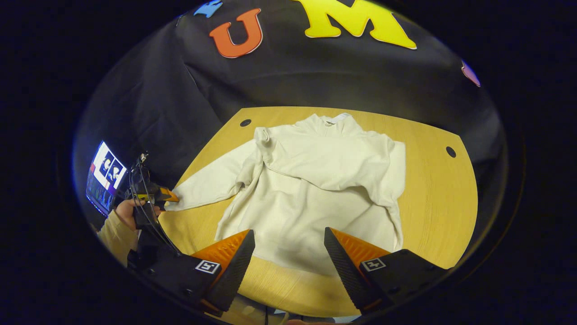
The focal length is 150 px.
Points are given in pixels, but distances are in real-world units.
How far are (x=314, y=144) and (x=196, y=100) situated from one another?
31.48 inches

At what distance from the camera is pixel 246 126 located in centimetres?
59.9

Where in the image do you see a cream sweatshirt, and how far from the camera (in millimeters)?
(311, 190), 328 millimeters

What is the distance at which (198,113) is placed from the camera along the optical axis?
0.739m

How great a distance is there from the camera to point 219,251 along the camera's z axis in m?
0.090

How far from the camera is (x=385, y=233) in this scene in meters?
0.212

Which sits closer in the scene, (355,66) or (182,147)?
(355,66)

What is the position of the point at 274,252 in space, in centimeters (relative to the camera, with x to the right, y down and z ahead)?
(-2.9, 19.5, 24.0)

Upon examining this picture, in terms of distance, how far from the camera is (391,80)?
12.38 inches

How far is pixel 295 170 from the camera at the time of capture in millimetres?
369

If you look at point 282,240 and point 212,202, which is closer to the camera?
point 282,240

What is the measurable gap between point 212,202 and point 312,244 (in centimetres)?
30.9

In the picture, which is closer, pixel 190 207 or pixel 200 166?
pixel 190 207

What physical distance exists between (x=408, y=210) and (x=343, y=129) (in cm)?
33.7

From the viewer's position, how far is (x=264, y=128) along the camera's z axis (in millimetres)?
493

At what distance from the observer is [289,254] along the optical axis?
231 mm

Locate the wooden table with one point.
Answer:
[437,203]

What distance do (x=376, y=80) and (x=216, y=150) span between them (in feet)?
2.274

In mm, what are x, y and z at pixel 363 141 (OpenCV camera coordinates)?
(215, -82, 373)
